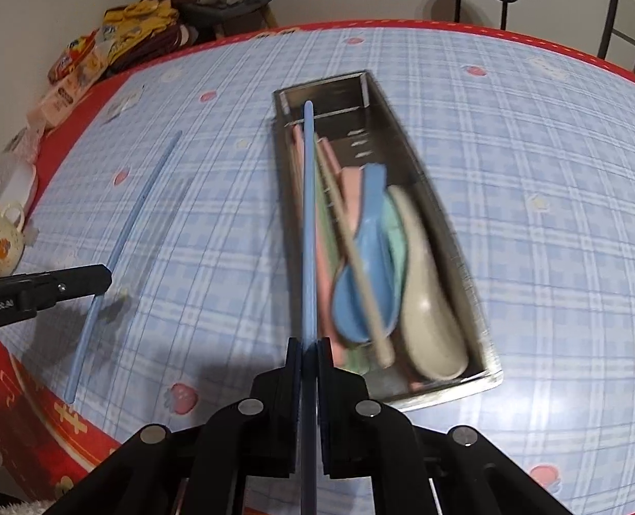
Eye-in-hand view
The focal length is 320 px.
How far does the surface at (47, 329) lie from the point of view of this shot in centimeters?
25.3
Less than 9 centimetres from the camera: is that where the surface at (204, 398) is?
no
How far is the surface at (500, 339) from me, looking through this camera in centimeters?
17.6
